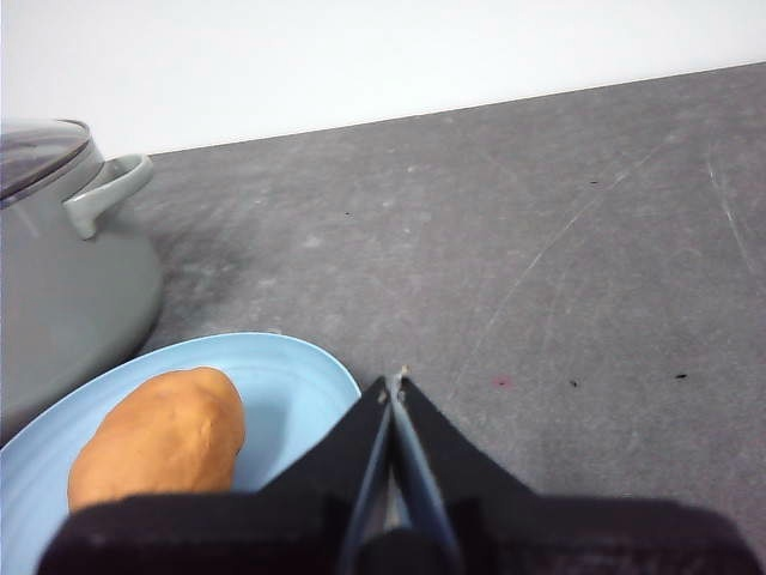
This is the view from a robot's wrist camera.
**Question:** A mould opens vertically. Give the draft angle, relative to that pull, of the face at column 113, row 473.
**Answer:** around 66 deg

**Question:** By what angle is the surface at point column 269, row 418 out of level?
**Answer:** around 1 deg

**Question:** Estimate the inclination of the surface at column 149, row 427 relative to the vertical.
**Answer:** around 73 deg

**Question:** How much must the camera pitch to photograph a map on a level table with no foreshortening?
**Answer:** around 57 deg

